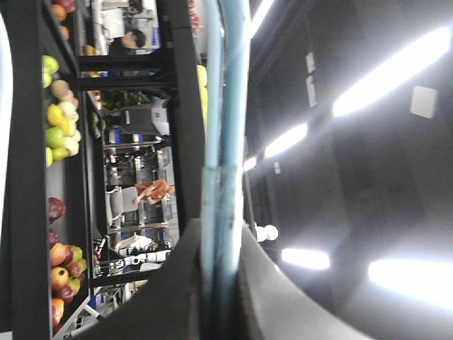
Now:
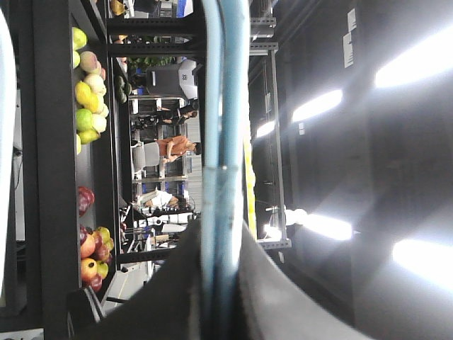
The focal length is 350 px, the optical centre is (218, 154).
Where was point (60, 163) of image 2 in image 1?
[31, 169]
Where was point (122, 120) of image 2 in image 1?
[96, 154]
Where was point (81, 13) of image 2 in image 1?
[53, 46]
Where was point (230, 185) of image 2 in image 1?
moved
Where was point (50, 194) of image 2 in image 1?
[20, 197]
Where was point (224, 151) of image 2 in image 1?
moved
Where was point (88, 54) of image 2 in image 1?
[59, 82]
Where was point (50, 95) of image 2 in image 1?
[23, 108]
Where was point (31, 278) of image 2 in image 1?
[0, 280]
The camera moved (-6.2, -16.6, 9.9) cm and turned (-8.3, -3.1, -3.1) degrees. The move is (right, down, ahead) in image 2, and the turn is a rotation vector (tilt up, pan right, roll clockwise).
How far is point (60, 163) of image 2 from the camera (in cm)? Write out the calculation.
Match in image 1: (31, 169)
Lens distortion: small
With the camera's turn undone = (31, 169) rotated by (8.3, 3.1, 3.1) degrees = (54, 109)
Parallax in y = 109 − 163 = -54 px
Pixels from centre = 109 − 154 = -45 px
Depth = (focal length × move down − pixels from centre × move ahead) / parallax = (350 × (-16.6) − (-45) × 9.9) / (-54) = (-5810 − (-445.5)) / (-54) = -5364.5 / (-54) = 99.3 cm
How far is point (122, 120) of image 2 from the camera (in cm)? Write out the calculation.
Match in image 1: (96, 154)
Lens distortion: small
With the camera's turn undone = (96, 154) rotated by (8.3, 3.1, 3.1) degrees = (117, 97)
Parallax in y = 97 − 120 = -23 px
Pixels from centre = 97 − 154 = -57 px
Depth = (focal length × move down − pixels from centre × move ahead) / parallax = (350 × (-16.6) − (-57) × 9.9) / (-23) = (-5810 − (-564.3)) / (-23) = -5245.7 / (-23) = 228.1 cm
